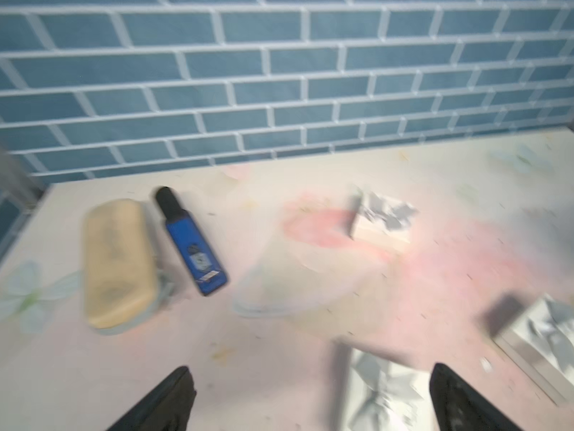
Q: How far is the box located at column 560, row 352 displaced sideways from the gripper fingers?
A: right: 9.4in
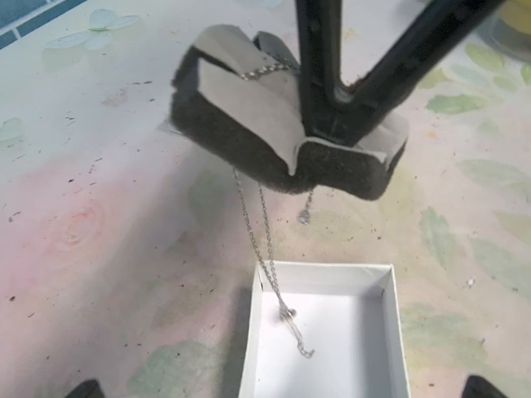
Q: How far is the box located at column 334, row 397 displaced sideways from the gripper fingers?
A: right: 1.0in
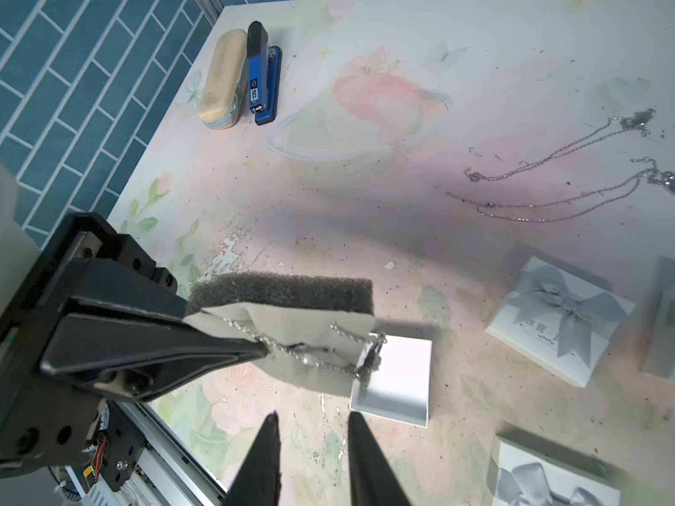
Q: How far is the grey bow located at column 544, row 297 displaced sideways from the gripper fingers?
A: right: 7.9in
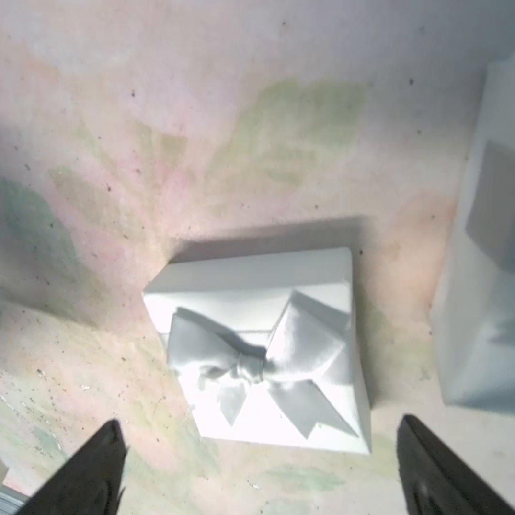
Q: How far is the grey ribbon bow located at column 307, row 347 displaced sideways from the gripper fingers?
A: right: 0.7in
